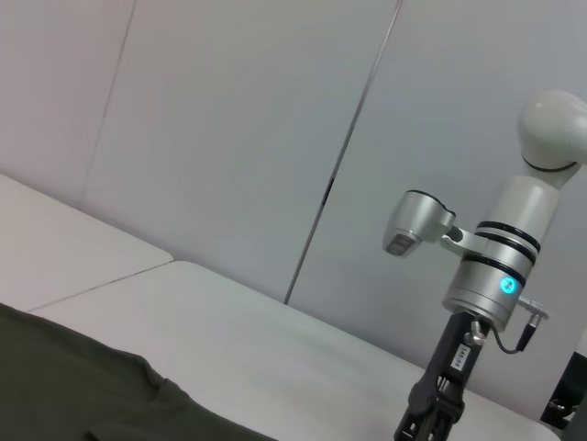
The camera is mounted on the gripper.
Depth estimate for the grey wall seen at 228,120, please. [m] Format: JSON -> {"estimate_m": 0.827}
Depth of point 550,39 from the viewer (m)? Format: JSON -> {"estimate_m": 0.710}
Quick one: depth of point 246,216 (m)? Format: JSON -> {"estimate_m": 0.839}
Which one is less deep in the scene, point 456,355 or point 371,99? Format: JSON -> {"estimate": "point 456,355"}
Point 569,326 is how far from the camera (m)? Format: JSON -> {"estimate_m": 0.750}
the depth at point 195,310 (m)? Format: JSON -> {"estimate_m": 0.697}
Please report the distance between the lens and point 29,228. [m] Format: JSON -> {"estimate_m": 0.761}
How distant is point 246,216 from the grey wall seen at 228,120 (m)? Format: JSON -> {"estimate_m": 0.144}
